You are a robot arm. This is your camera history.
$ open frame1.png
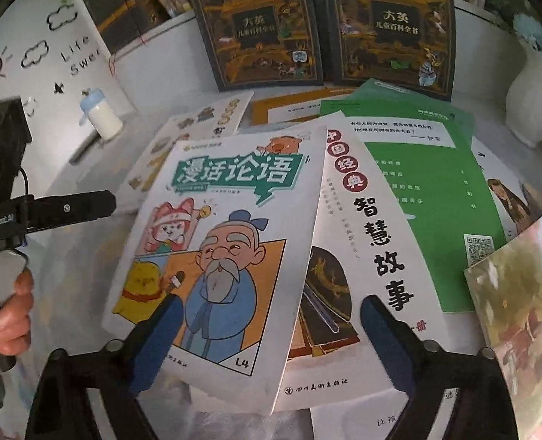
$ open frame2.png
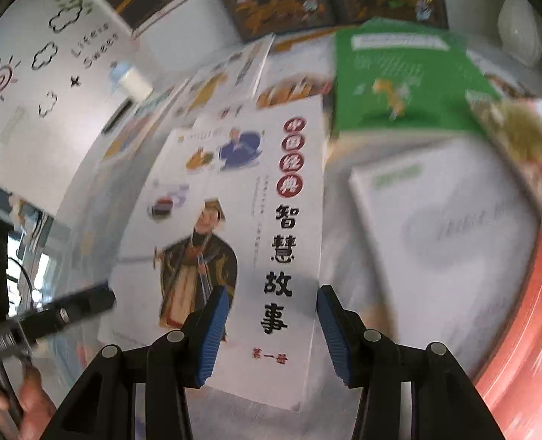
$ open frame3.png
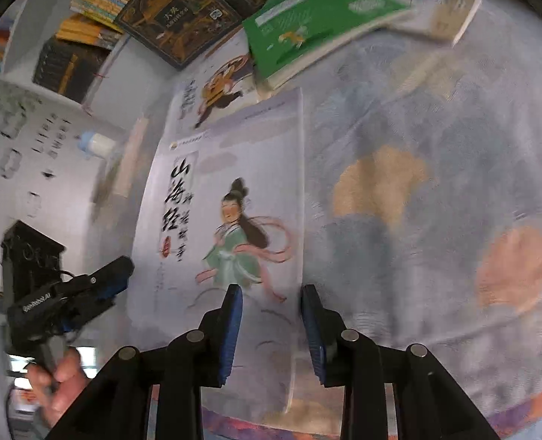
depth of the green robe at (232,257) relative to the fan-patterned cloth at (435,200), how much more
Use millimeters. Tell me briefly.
Around 58 millimeters, I think.
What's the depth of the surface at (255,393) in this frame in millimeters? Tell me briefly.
About 115 millimeters from the camera.
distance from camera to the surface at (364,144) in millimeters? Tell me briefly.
About 118 millimeters.
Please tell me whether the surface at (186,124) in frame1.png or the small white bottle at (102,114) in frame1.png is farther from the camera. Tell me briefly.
Farther: the small white bottle at (102,114) in frame1.png
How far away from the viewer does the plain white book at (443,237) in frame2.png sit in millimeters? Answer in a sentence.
Its depth is about 105 millimeters.
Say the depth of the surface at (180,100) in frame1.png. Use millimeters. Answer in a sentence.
It's roughly 444 millimeters from the lens.
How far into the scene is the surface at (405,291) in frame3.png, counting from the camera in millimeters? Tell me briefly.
Looks like 89 millimeters.
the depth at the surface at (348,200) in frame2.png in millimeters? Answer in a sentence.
The depth is 142 millimeters.
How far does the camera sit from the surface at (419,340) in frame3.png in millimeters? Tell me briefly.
Roughly 78 millimeters from the viewpoint.
